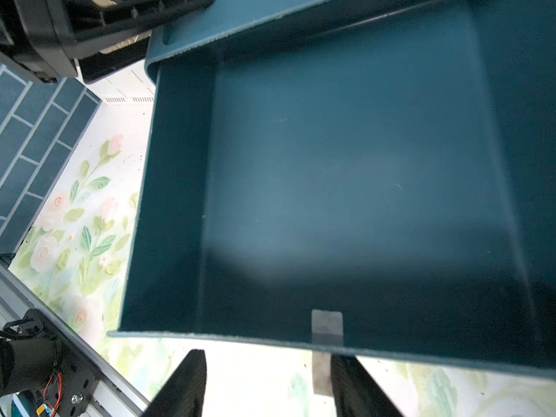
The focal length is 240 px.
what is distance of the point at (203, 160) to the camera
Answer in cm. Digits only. 17.2
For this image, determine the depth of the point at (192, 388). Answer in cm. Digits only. 7.4
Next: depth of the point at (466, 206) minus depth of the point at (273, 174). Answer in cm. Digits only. -3.1
